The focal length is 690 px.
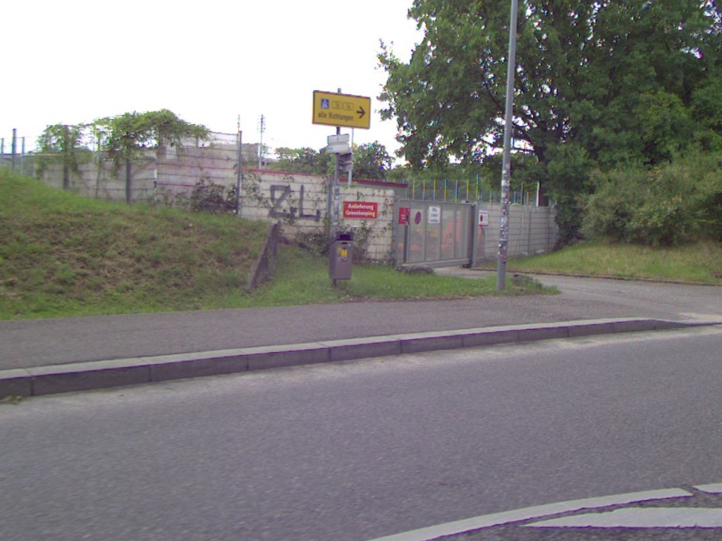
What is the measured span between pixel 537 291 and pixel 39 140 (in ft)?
38.8

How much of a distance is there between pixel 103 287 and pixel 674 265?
53.0 ft

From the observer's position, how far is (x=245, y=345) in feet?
23.8

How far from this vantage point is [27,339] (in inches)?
275

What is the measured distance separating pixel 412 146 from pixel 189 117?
22.4 metres

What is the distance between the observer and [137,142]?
14334 mm

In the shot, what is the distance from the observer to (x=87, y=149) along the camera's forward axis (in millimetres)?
15380

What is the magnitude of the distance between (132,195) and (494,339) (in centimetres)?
864

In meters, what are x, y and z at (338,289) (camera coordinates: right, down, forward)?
(-0.42, 0.32, 12.39)

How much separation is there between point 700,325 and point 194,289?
830 cm

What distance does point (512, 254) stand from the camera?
77.7ft

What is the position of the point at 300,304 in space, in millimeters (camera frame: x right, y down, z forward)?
(-948, 494, 10612)

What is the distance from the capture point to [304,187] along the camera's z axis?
16.6 metres

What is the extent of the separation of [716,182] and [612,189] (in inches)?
118

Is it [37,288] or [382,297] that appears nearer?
[37,288]

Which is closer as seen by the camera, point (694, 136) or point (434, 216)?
point (434, 216)

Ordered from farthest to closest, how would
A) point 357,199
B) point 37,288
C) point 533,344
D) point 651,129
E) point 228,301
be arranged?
point 651,129
point 357,199
point 228,301
point 37,288
point 533,344

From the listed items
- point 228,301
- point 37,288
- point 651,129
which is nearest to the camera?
point 37,288

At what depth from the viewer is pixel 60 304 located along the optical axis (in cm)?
957

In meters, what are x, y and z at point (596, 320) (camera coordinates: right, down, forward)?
(3.52, 0.70, 10.81)

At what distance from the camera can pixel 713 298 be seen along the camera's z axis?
1523 cm

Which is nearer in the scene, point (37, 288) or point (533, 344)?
point (533, 344)

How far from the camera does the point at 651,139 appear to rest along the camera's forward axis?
28030 millimetres
